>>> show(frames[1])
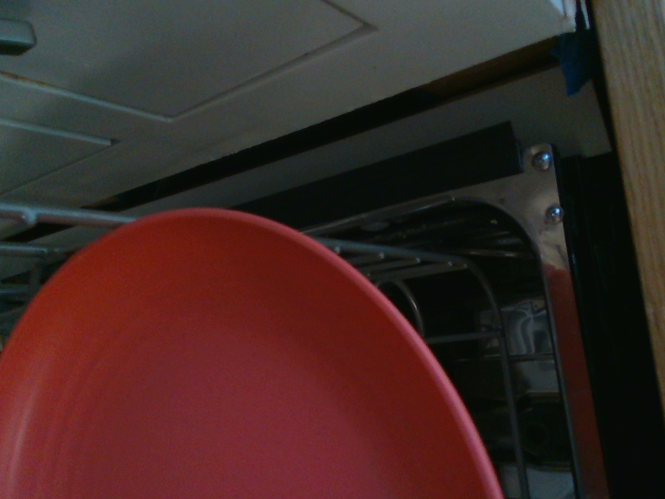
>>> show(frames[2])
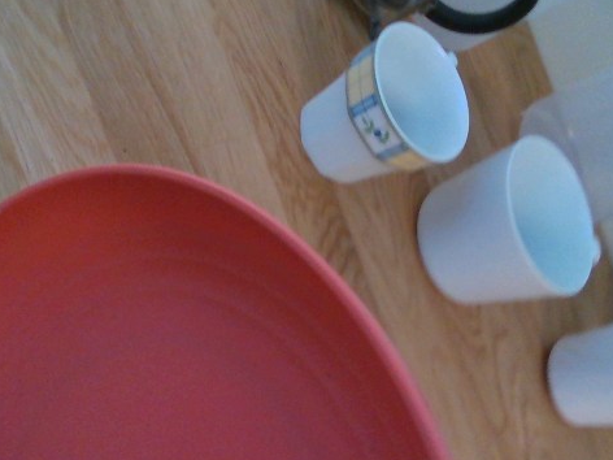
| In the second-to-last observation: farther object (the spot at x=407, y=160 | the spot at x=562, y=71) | the spot at x=407, y=160 |
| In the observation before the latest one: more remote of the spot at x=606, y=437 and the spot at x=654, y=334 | the spot at x=606, y=437 |
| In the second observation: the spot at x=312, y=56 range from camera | 21.2 inches |
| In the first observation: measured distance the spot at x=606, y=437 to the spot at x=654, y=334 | 2.6 inches |
